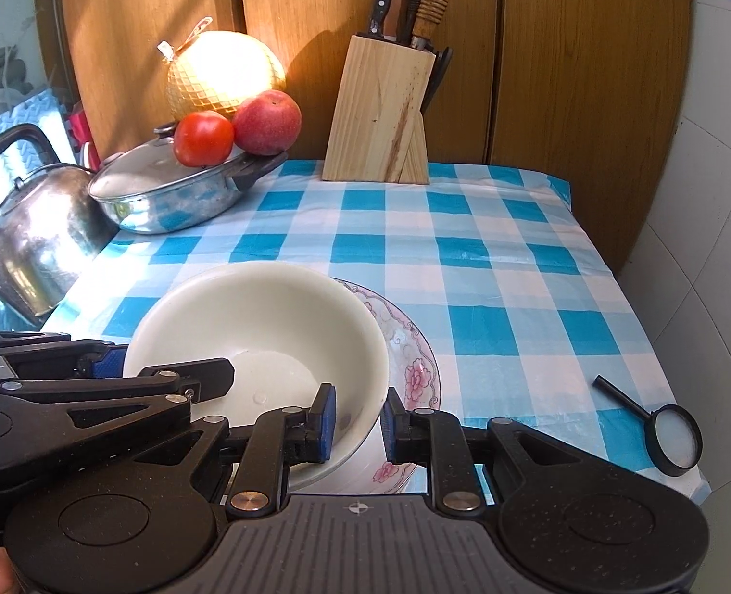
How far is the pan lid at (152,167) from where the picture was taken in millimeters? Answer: 358 mm
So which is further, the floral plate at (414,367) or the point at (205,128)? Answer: The point at (205,128)
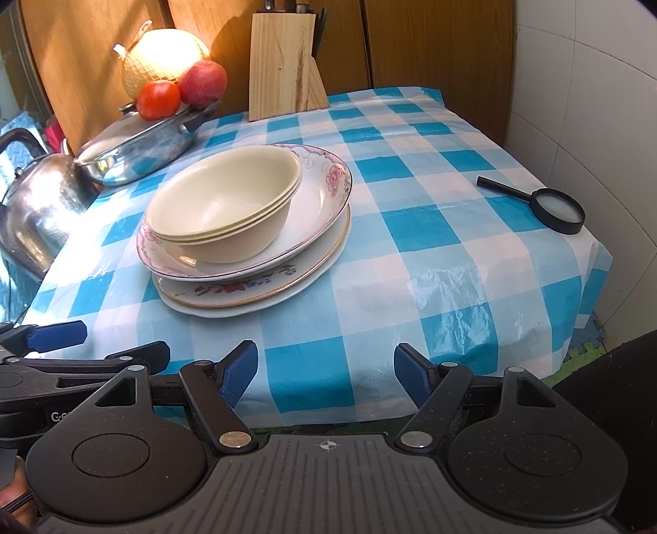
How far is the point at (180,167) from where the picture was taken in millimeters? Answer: 423 mm
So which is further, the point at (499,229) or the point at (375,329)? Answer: The point at (499,229)
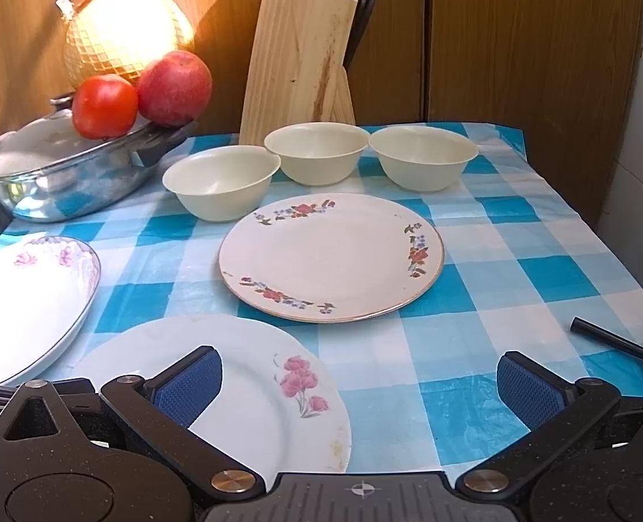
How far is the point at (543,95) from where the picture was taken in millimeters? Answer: 556 mm
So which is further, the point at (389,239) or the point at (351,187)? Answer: The point at (351,187)
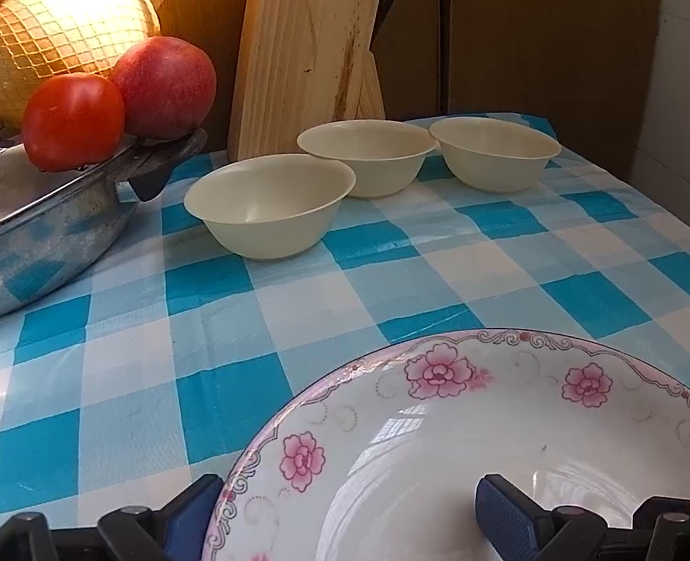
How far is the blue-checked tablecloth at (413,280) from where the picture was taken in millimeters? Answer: 302 mm
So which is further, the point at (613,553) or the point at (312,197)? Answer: The point at (312,197)
